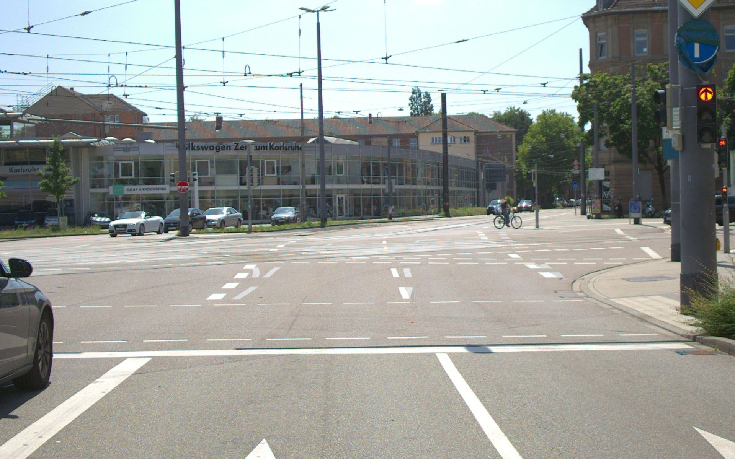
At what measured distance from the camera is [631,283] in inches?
1003

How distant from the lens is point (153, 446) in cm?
846

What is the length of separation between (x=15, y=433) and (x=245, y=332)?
23.7 feet

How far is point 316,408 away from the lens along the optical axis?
10185mm

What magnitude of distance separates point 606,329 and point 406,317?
2984 millimetres

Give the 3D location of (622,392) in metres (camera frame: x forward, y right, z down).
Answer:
(11.12, 2.18, 1.41)

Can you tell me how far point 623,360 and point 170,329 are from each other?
6039 millimetres

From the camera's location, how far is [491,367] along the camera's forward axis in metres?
12.9

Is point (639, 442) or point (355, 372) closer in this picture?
point (639, 442)

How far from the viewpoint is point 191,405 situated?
33.8ft

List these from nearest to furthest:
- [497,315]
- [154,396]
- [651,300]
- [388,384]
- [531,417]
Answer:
[531,417] → [154,396] → [388,384] → [497,315] → [651,300]

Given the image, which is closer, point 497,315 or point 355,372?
point 355,372

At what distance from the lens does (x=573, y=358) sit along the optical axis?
44.0ft

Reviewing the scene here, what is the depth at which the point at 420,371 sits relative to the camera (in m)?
12.6

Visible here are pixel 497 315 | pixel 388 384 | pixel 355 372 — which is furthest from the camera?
pixel 497 315

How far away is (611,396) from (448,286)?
1477 centimetres

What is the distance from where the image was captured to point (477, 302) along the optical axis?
2138 cm

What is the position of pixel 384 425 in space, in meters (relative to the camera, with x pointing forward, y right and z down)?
(9.42, 0.14, 1.43)

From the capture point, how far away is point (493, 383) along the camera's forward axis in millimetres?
11533

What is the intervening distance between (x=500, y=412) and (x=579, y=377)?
2.20m

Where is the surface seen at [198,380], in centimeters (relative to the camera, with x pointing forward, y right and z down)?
(1170, -149, 138)

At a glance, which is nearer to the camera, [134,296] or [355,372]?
[355,372]

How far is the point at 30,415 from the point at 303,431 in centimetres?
217
